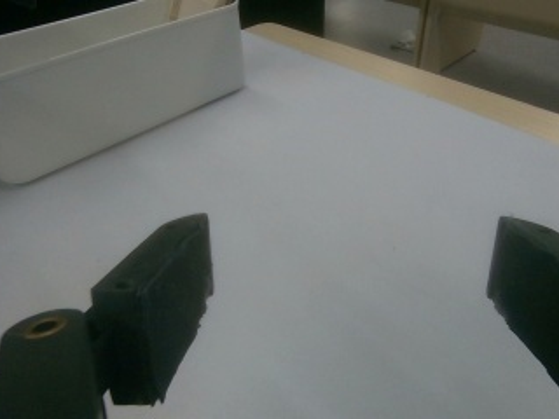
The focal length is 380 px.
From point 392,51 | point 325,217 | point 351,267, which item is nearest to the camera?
point 351,267

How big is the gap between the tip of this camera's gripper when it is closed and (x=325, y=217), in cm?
18.2

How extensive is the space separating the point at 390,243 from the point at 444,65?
79.74 inches

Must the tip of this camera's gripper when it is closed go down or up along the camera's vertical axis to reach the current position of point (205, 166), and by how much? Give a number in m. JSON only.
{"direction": "up", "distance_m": 0.046}

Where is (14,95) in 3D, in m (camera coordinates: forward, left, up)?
(0.313, 0.203, 0.089)

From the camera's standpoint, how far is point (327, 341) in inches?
8.57

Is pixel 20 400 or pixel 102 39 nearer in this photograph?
pixel 20 400

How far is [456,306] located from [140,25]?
0.427 m

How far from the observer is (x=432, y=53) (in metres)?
1.813

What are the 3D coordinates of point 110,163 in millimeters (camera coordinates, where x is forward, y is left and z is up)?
(372, 156, 43)

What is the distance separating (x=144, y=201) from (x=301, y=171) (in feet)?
0.440

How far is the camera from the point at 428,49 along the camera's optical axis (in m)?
1.778

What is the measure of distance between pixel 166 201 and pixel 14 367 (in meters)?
0.275

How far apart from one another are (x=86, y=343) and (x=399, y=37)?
2.593 metres

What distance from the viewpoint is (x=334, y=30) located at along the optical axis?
2457mm

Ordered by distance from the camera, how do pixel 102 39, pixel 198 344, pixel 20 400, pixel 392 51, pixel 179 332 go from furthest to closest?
pixel 392 51
pixel 102 39
pixel 198 344
pixel 179 332
pixel 20 400

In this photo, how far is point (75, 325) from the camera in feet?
0.213

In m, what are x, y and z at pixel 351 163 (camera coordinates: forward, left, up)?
(0.337, -0.066, 0.042)

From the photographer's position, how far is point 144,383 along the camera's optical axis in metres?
0.070

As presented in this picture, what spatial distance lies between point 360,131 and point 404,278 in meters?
0.177

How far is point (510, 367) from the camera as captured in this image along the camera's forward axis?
0.194 meters

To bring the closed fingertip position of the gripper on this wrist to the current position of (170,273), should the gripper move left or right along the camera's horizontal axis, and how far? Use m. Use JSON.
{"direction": "left", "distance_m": 0.041}

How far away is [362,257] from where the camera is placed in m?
0.260

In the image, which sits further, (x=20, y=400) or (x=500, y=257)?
(x=500, y=257)

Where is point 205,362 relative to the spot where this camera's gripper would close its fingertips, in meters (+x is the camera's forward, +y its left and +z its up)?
(0.109, 0.061, -0.080)

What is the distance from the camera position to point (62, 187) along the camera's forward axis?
35.1cm

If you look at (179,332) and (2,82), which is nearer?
(179,332)
